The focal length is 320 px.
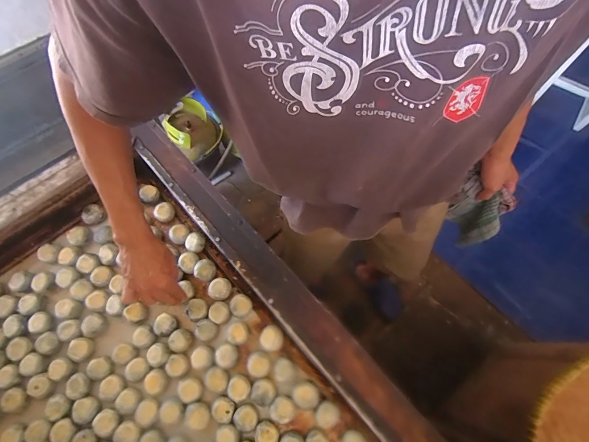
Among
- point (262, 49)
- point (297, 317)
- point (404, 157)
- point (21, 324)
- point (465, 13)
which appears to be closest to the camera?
point (465, 13)

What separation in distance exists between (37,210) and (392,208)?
0.652 m

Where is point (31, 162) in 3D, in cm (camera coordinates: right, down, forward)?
(-75.0, -16.7, 90.9)

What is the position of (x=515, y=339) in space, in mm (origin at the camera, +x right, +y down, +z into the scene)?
(866, 464, 1251)

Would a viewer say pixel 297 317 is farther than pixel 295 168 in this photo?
Yes

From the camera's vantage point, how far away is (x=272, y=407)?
0.509 m

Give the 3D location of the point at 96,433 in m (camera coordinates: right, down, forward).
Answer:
(-0.317, 0.339, 0.511)

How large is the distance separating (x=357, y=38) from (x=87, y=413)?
2.163 feet

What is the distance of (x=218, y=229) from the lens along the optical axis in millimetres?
586

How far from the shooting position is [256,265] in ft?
1.803

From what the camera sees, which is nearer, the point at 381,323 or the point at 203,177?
the point at 203,177

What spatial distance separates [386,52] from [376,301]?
129.7cm

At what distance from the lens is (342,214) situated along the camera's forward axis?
517 mm

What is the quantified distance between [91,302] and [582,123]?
2279 millimetres

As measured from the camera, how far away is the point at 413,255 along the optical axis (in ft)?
2.481

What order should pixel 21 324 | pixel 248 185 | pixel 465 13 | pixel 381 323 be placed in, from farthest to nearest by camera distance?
pixel 248 185
pixel 381 323
pixel 21 324
pixel 465 13

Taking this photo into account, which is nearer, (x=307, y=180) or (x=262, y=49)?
(x=262, y=49)

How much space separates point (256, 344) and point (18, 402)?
40.8 centimetres

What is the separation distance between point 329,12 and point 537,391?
112.5cm

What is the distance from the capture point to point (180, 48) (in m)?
0.244

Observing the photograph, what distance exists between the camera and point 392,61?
0.811ft

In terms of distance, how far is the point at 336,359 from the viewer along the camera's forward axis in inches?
20.19

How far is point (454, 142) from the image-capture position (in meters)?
0.324
